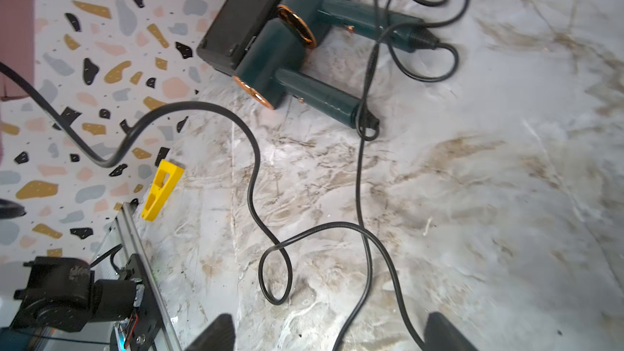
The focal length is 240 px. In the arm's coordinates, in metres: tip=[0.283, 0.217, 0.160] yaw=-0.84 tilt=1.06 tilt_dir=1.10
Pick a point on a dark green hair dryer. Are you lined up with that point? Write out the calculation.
Dark green hair dryer: pixel (269, 77)
Going straight down, the gripper lands at: (423, 327)
Offset right in the image ≈ -0.155 m
Offset up in the image ≈ 0.305 m
Image right, in the arm's axes = (cos(yaw), sin(yaw)) = (cos(-0.84), sin(-0.84)) = (0.667, -0.745)
Image up, in the arm's axes = (-sin(yaw), cos(yaw)) = (0.745, 0.667)
Move = offset right * image right + offset up * image up = -0.155 * (0.667, -0.745) + 0.305 * (0.745, 0.667) = (0.124, 0.319) m
New position = tip + move = (0.283, 0.217) + (0.124, 0.319) = (0.407, 0.536) m
Distance to move = sqrt(0.124^2 + 0.319^2) = 0.342 m
Lined up (within 0.02 m)? 0.342 >= 0.02, so no
